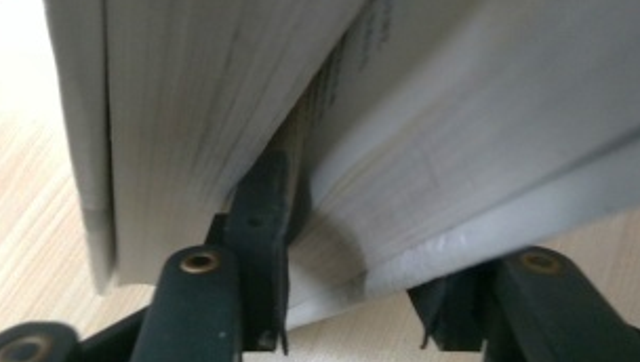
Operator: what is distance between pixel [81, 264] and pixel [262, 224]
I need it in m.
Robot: 0.184 m.
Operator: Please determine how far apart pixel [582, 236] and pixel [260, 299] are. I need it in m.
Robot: 0.143 m.
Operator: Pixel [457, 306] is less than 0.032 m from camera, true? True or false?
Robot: False.
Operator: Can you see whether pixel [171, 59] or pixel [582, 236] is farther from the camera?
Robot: Pixel [582, 236].
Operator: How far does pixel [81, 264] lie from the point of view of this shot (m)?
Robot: 0.225 m.
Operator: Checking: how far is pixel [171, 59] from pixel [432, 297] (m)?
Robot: 0.059 m.
